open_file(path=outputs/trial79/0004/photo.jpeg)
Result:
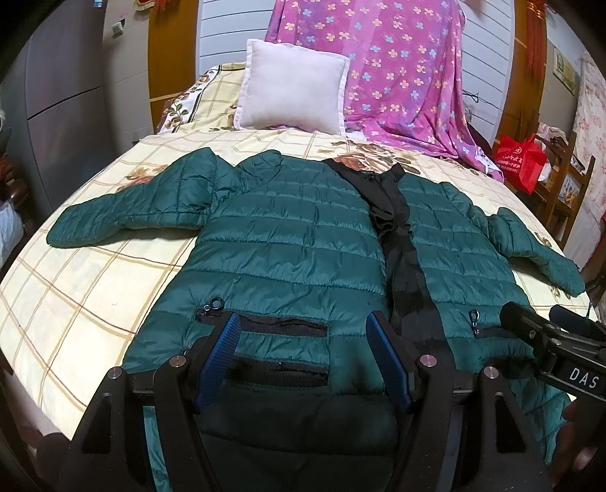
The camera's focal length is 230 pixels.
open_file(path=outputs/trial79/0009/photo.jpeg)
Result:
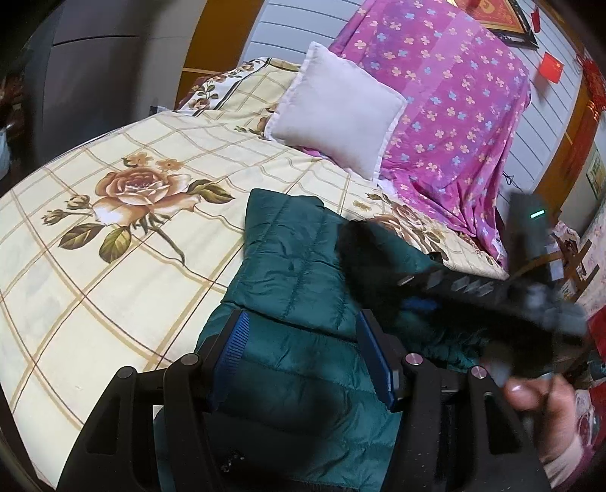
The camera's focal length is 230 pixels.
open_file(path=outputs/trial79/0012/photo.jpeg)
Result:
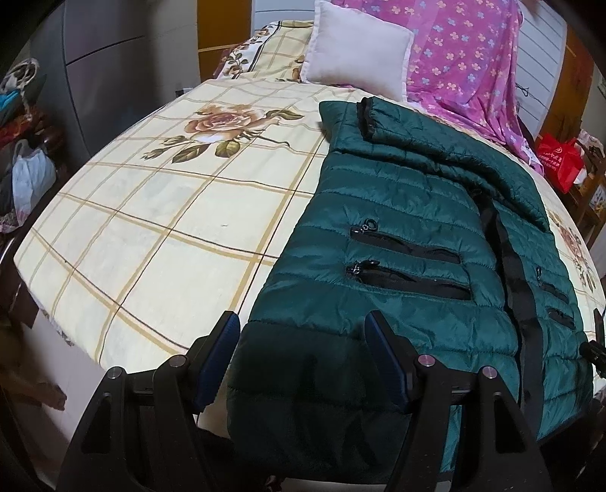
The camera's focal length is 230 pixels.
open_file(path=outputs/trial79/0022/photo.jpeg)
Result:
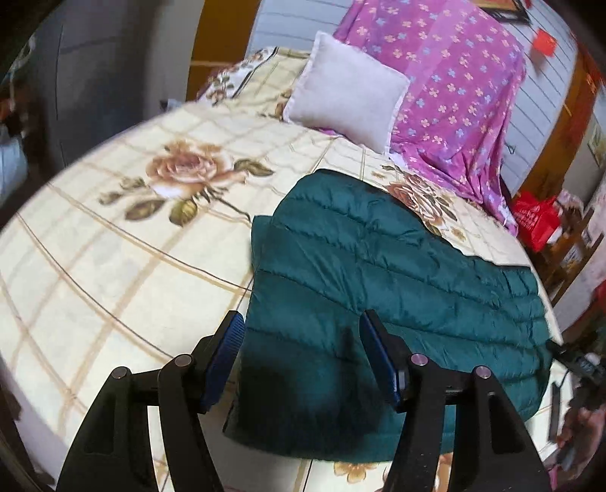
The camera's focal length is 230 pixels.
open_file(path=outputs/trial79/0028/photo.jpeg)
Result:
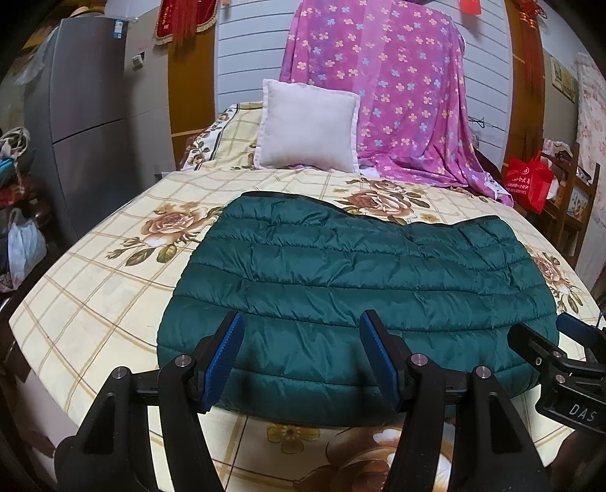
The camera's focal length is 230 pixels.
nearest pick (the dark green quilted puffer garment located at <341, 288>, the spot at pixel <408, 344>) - the spot at pixel <408, 344>
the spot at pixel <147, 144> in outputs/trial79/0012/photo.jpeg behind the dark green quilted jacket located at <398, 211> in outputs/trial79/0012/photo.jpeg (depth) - 12 cm
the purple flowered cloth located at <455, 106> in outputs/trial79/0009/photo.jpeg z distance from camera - 65 cm
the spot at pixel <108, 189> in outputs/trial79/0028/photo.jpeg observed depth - 105 cm
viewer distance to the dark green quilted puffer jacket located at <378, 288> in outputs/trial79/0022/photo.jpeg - 16 cm
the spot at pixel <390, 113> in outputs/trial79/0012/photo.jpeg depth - 28 cm
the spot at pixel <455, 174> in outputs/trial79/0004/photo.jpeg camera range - 58 cm
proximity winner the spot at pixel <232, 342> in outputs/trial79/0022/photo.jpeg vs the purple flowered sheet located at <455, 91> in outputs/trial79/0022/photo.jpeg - the spot at pixel <232, 342> in outputs/trial79/0022/photo.jpeg
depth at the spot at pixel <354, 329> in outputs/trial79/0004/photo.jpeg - 17 cm
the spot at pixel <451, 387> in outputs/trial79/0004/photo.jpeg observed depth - 5 cm
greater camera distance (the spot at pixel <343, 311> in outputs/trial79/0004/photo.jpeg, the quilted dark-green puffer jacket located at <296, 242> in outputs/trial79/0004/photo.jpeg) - the quilted dark-green puffer jacket located at <296, 242> in outputs/trial79/0004/photo.jpeg
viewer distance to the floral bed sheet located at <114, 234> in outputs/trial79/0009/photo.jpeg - 21 cm
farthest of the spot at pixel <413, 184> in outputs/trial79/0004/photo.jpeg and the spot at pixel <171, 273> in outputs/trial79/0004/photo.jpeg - the spot at pixel <413, 184> in outputs/trial79/0004/photo.jpeg
